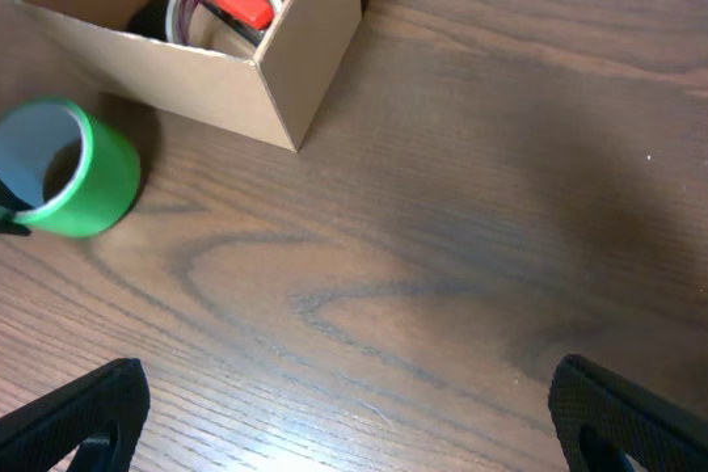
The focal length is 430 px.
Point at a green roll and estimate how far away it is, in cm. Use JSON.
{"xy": [66, 163], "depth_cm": 31.9}
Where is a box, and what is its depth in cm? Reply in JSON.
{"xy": [252, 96], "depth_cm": 26.0}
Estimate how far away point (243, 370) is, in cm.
27.3
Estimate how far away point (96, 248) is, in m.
0.311
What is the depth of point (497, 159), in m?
0.300
